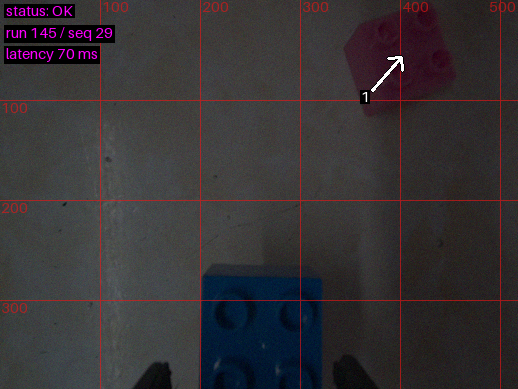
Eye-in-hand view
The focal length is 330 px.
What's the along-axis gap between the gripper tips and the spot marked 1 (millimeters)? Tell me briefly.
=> 74 millimetres.
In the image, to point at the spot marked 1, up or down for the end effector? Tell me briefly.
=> Direction: up.
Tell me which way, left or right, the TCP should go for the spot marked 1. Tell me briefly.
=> Looks like right.
